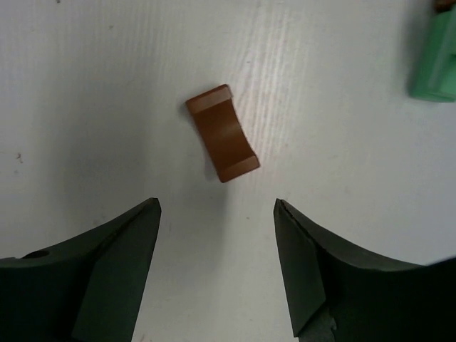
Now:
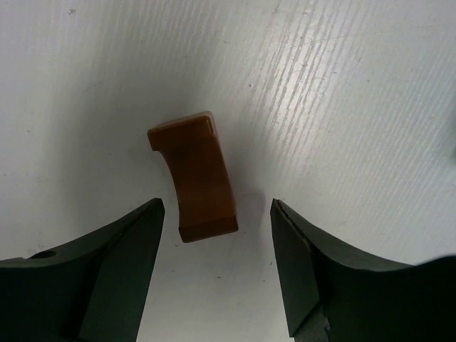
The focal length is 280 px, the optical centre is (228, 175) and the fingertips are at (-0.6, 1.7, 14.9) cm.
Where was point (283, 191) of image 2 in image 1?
[285, 138]
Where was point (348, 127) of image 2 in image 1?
[325, 82]
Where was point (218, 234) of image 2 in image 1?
[245, 172]
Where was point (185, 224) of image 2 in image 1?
[219, 168]
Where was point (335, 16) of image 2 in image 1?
[302, 2]
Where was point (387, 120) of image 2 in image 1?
[352, 71]
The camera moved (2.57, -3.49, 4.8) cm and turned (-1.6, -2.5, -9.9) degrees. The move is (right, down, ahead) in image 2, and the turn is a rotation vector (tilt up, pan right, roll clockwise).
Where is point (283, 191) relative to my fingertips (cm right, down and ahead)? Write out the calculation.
Same point in image 1: (285, 138)
Lens distortion: small
With the camera's turn undone = (285, 138) rotated by (1.6, 2.5, 9.9) degrees = (304, 141)
Parallax in y = 141 - 191 = -50 px
Pixels from centre = 141 - 175 = -34 px
Depth = (focal length * move down - pixels from centre * move ahead) / parallax = (280 * (-3.49) - (-34) * 4.8) / (-50) = (-977.2 - (-163.2)) / (-50) = -814 / (-50) = 16.3 cm
Right of the camera = (x - centre x) * depth / focal length = (283 - 228) * 16.3 / 280 = 3.2 cm
Down from the camera = (y - centre y) * depth / focal length = (191 - 175) * 16.3 / 280 = 0.9 cm
Offset = (right, down, depth) - fingertips = (3.2, 0.9, 16.3) - (-0.6, 1.7, 14.9) = (3.8, -0.8, 1.4) cm
Between the fingers? maybe
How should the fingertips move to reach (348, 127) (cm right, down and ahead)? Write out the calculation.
Same point in image 1: (325, 82)
Lens distortion: small
With the camera's turn undone = (325, 82) rotated by (1.6, 2.5, 9.9) degrees = (356, 91)
Parallax in y = 91 - 127 = -36 px
Pixels from centre = 91 - 175 = -84 px
Depth = (focal length * move down - pixels from centre * move ahead) / parallax = (280 * (-3.49) - (-84) * 4.8) / (-36) = (-977.2 - (-403.2)) / (-36) = -574 / (-36) = 15.9 cm
Right of the camera = (x - centre x) * depth / focal length = (348 - 228) * 15.9 / 280 = 6.8 cm
Down from the camera = (y - centre y) * depth / focal length = (127 - 175) * 15.9 / 280 = -2.7 cm
Offset = (right, down, depth) - fingertips = (6.8, -2.7, 15.9) - (-0.6, 1.7, 14.9) = (7.4, -4.4, 1.0) cm
Between the fingers? no
